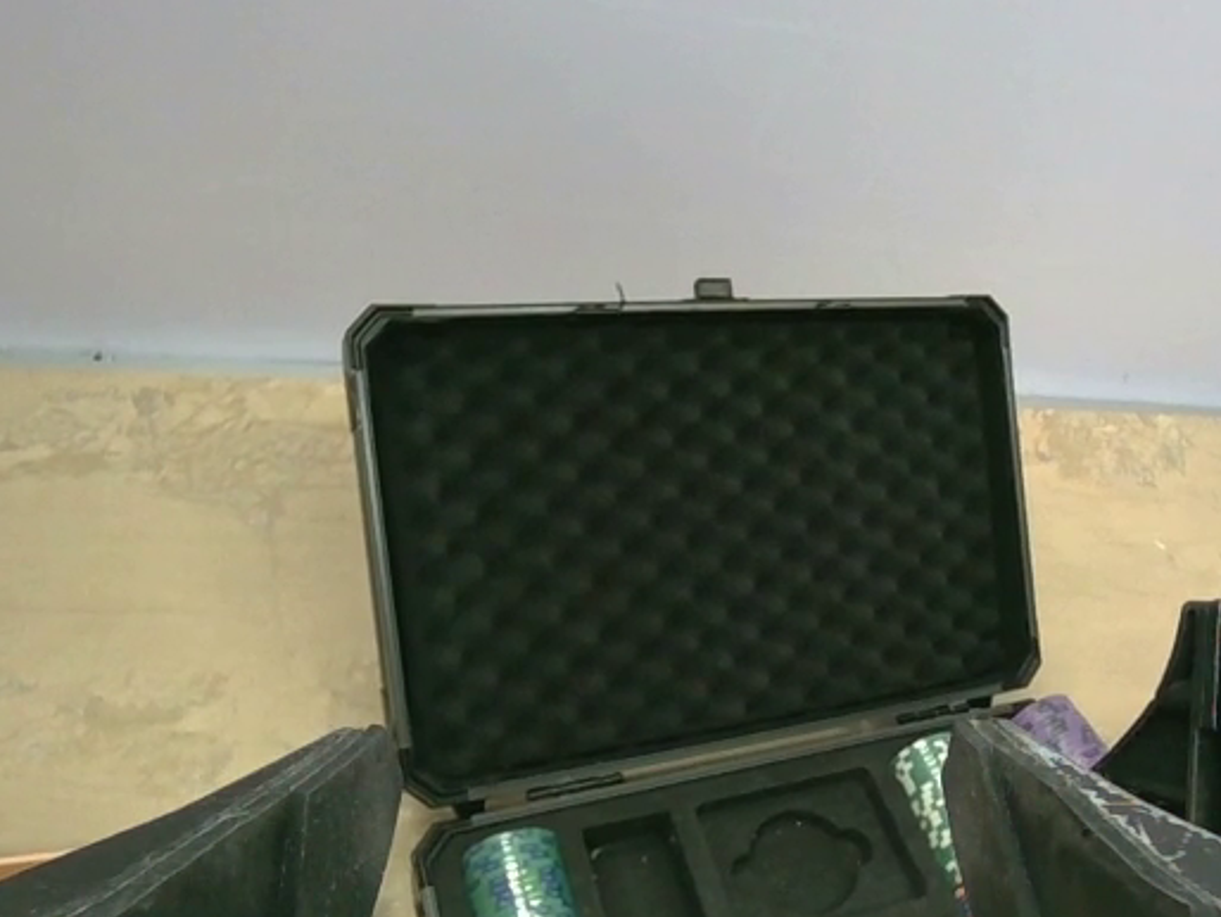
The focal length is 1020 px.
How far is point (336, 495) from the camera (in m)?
0.58
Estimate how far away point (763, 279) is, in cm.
69.7
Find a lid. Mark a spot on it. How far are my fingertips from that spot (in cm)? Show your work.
Where the fingertips would meet: at (674, 746), depth: about 14.8 cm
Lid: at (694, 509), depth: about 49.0 cm
Forward = object depth - fingertip depth = 49.0 - 14.8 = 34.2 cm
Right of the fingertips: about -0.8 cm
Down from the fingertips: about -5.5 cm
Total distance = sqrt(forward^2 + right^2 + down^2) = sqrt(34.2^2 + (-0.8)^2 + (-5.5)^2) = 34.6 cm
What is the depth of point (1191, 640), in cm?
38.9
